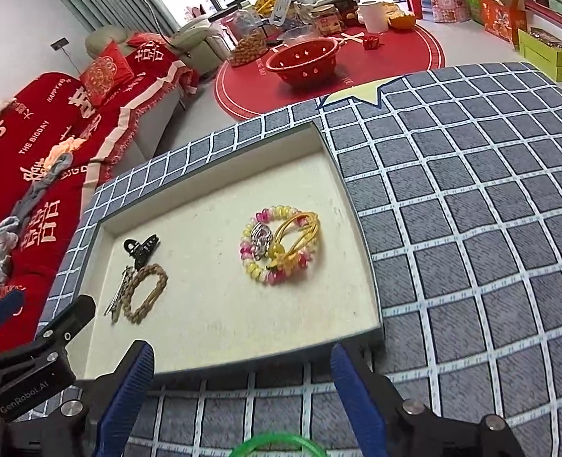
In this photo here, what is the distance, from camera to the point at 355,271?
0.693 ft

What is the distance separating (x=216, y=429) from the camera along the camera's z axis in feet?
0.566

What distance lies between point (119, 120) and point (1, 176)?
70.0 cm

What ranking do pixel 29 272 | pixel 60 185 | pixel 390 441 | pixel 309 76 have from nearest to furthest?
pixel 390 441 → pixel 309 76 → pixel 29 272 → pixel 60 185

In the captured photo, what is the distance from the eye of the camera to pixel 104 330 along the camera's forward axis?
0.267m

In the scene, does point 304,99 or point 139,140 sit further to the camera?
point 139,140

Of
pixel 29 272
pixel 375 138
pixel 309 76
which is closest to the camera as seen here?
pixel 375 138

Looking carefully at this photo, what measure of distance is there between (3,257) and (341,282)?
113.6 cm

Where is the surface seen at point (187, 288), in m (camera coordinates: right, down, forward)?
(-0.080, 0.052, 0.257)

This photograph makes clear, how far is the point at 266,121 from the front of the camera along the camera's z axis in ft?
1.290

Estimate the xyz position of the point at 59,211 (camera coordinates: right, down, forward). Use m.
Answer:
(-0.763, -0.084, 0.879)

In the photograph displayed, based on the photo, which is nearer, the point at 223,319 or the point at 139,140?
the point at 223,319

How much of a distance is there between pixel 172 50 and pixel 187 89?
0.338 metres

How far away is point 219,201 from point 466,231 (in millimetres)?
233

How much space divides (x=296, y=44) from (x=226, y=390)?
0.793 metres

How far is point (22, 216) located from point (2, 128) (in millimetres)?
770

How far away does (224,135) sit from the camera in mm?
412

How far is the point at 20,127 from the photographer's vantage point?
1.257 meters

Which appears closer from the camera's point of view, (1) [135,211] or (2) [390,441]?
(2) [390,441]

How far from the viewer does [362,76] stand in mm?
620

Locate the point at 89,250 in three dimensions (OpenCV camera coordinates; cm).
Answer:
(-22.6, 2.2, 31.7)

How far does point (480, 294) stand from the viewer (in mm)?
167

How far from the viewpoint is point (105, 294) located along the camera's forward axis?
0.992 ft
